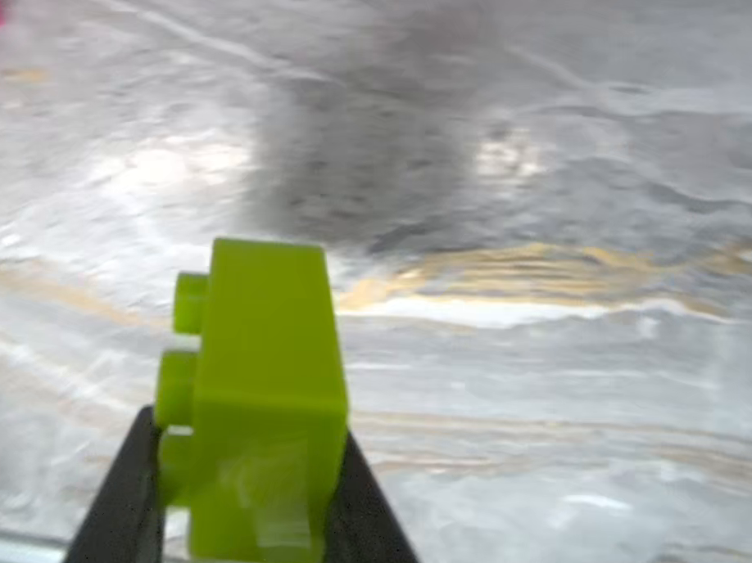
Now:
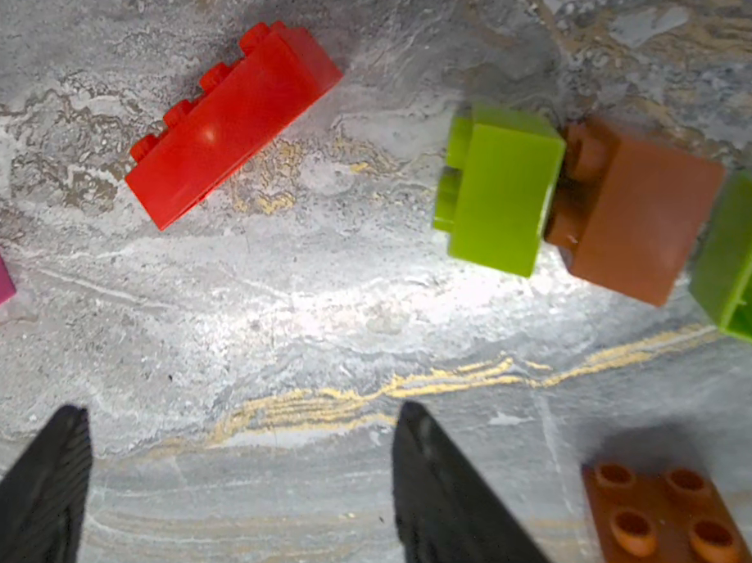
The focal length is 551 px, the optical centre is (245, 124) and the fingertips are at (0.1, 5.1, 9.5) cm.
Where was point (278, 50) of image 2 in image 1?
out of view
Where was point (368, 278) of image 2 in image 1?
out of view
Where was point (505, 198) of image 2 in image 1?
out of view
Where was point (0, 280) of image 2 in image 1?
out of view
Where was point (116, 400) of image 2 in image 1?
[178, 228]
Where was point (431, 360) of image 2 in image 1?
out of view
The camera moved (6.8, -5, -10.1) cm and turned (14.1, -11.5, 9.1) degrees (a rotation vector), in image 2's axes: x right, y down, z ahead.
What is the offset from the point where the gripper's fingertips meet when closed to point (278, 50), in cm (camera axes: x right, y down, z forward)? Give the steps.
Same point in image 1: out of view, so can't triangulate
Depth ≈ 14.1 cm
Right of the camera = (x - centre x) × depth / focal length = (278 - 245) × 14.1 / 551 = 0.8 cm
Down from the camera = (y - centre y) × depth / focal length = (50 - 124) × 14.1 / 551 = -1.9 cm
Offset = (right, down, depth) - fingertips = (0.8, -1.9, 14.1) - (0.1, 5.1, 9.5) = (0.7, -7.0, 4.6) cm
Between the fingers? no
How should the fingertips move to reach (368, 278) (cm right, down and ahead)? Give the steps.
Same point in image 1: out of view, so can't triangulate
Depth ≈ 17.7 cm
Right of the camera ≈ 4.0 cm
Down from the camera ≈ 4.6 cm
Offset = (right, down, depth) - fingertips = (4.0, 4.6, 17.7) - (0.1, 5.1, 9.5) = (3.9, -0.5, 8.2) cm
Between the fingers? no
